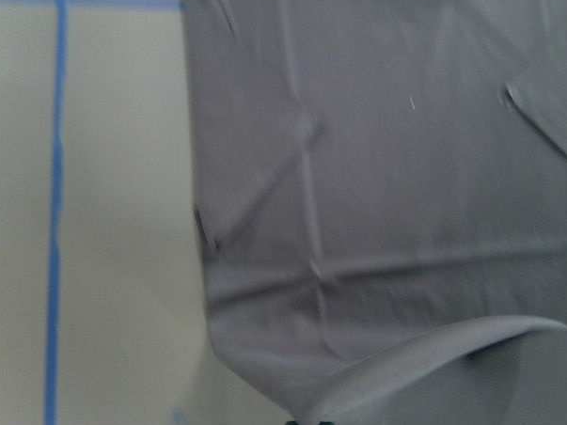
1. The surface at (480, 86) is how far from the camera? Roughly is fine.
Around 44 centimetres.
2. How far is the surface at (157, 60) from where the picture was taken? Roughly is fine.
The depth is 42 centimetres.
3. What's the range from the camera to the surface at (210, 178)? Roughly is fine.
It's roughly 39 centimetres from the lens.
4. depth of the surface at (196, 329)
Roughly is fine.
Around 37 centimetres.
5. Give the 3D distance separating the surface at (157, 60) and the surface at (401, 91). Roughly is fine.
Around 24 centimetres, point to point.
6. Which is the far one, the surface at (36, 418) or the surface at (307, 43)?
The surface at (307, 43).
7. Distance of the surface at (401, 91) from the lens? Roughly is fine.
Depth: 43 centimetres.
